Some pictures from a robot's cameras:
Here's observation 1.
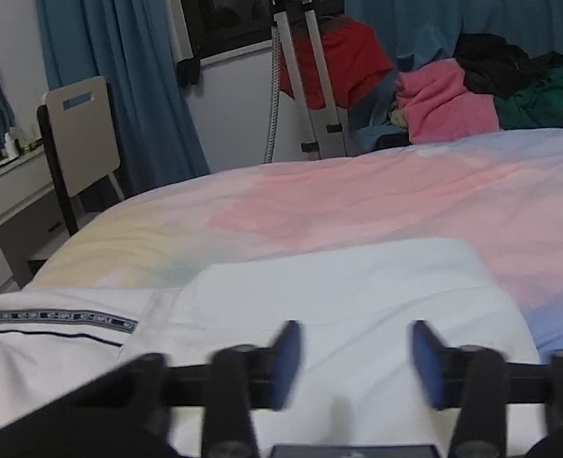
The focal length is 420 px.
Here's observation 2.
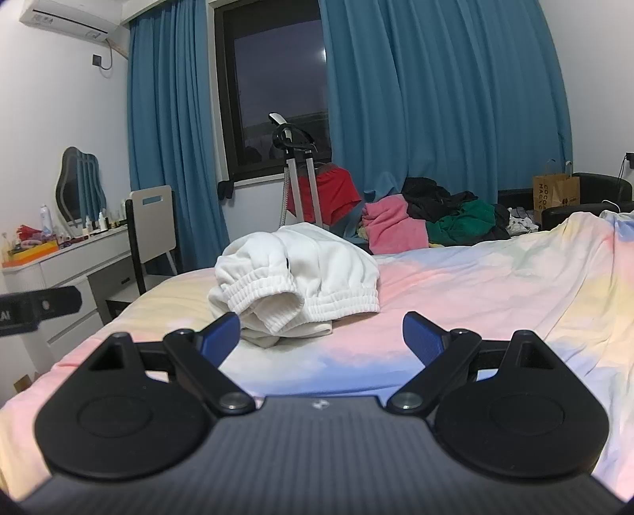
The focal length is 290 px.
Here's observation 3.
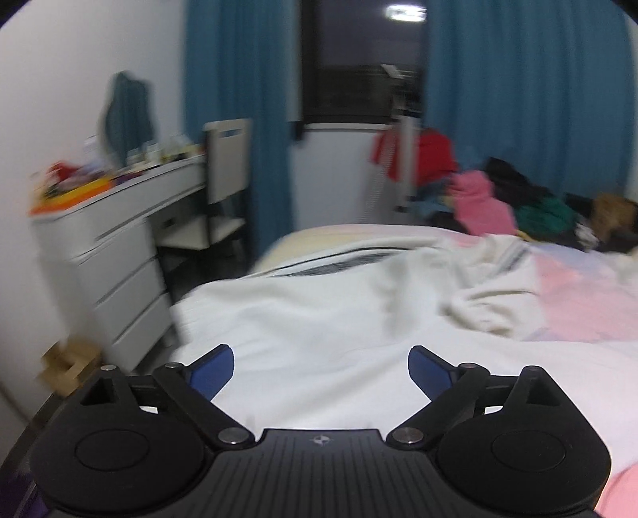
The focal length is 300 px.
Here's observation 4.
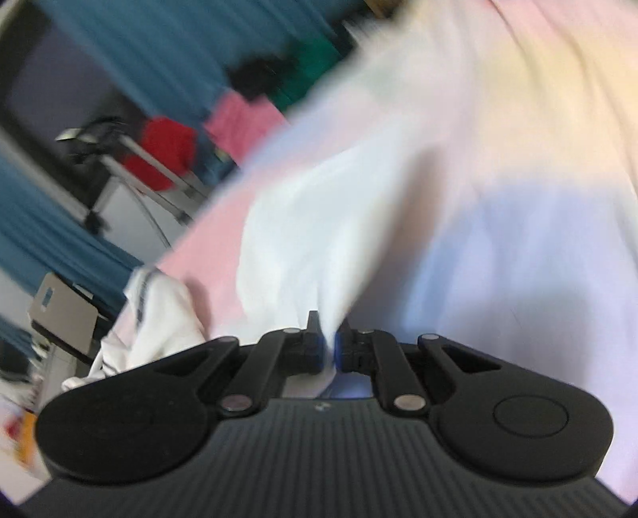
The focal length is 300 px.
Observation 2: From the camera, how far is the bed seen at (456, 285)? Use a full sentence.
The camera is separated from the bed seen at (456, 285) by 1.8 feet.

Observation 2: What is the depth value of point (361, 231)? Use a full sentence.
In camera coordinates, point (361, 231) has a depth of 5.2 feet.

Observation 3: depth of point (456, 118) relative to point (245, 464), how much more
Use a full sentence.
Point (456, 118) is farther from the camera than point (245, 464) by 4.4 feet.

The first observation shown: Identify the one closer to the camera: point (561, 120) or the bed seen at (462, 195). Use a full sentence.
Measured from the camera, the closer of point (561, 120) and the bed seen at (462, 195) is the bed seen at (462, 195).

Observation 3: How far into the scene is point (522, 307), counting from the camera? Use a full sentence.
The range from the camera to point (522, 307) is 1.3 feet.

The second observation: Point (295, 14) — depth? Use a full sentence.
From the look of it, point (295, 14) is 5.3 feet from the camera.

